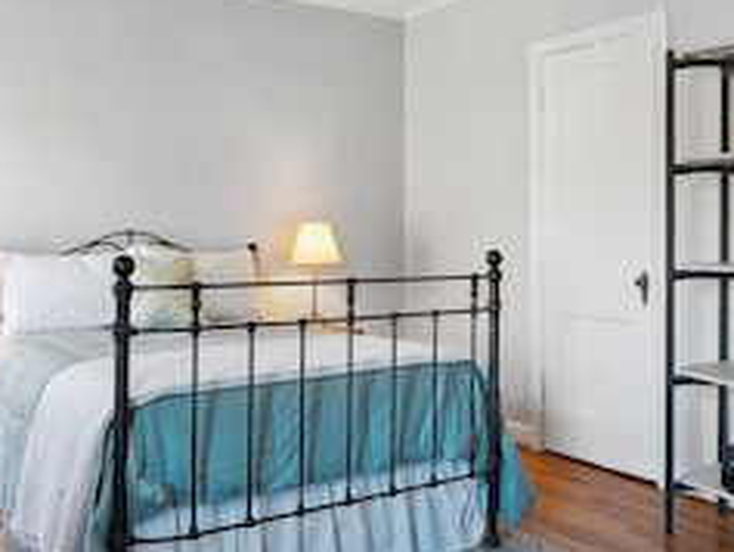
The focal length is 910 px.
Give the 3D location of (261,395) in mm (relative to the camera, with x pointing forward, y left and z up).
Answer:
(2861, 314, -356)

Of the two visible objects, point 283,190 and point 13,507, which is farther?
point 283,190

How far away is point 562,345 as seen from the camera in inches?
180

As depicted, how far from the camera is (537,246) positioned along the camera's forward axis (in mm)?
4675

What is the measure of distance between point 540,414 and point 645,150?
1.51 m

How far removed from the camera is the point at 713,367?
349 centimetres

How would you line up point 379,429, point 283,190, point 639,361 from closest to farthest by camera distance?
1. point 379,429
2. point 639,361
3. point 283,190

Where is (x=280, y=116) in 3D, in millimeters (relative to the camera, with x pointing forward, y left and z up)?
(5251, 489, 934)

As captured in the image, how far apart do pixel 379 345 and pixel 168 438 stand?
1.02 meters

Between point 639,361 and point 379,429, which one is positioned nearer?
point 379,429

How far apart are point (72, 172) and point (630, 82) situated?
2761 mm

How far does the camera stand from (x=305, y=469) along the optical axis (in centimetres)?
293

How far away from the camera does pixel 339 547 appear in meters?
3.01

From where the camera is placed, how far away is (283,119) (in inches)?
207

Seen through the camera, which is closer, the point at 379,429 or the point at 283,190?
the point at 379,429

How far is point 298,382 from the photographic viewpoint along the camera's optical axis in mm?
2902

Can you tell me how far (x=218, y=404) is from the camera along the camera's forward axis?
2.79 m

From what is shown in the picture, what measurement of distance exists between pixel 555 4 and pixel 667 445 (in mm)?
2248

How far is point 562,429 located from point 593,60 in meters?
1.84

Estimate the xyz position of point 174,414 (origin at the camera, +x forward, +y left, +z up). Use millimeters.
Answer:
(2701, 543, -387)

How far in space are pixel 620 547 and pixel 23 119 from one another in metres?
3.32

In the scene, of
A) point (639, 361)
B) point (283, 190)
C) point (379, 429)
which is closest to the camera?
point (379, 429)

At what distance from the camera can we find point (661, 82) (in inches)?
155
